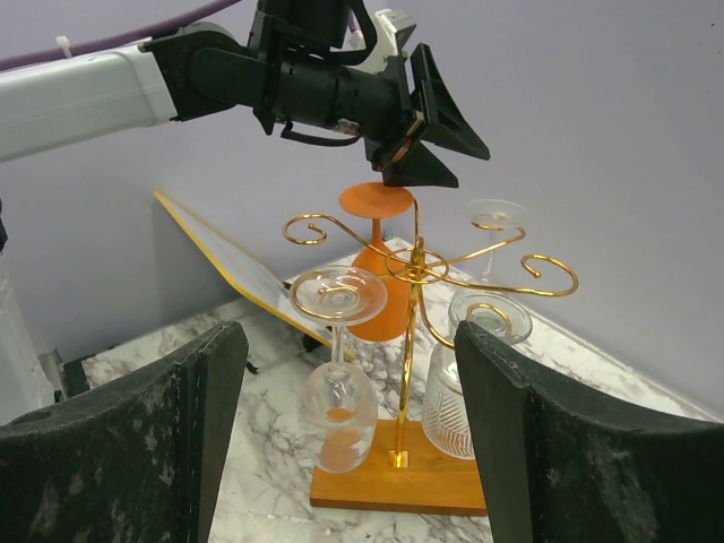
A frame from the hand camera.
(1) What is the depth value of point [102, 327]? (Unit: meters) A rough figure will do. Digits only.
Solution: 0.78
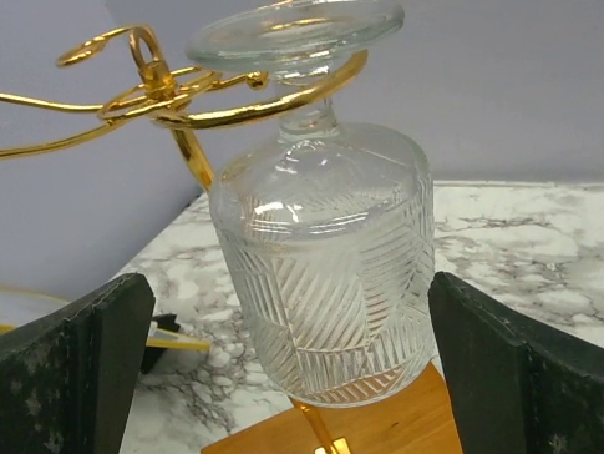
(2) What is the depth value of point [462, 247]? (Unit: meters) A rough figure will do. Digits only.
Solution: 0.55
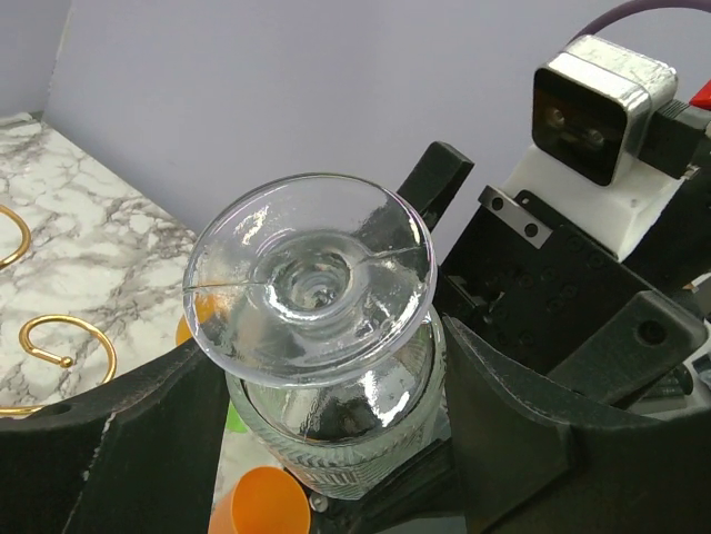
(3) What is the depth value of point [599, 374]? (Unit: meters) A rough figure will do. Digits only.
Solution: 0.14
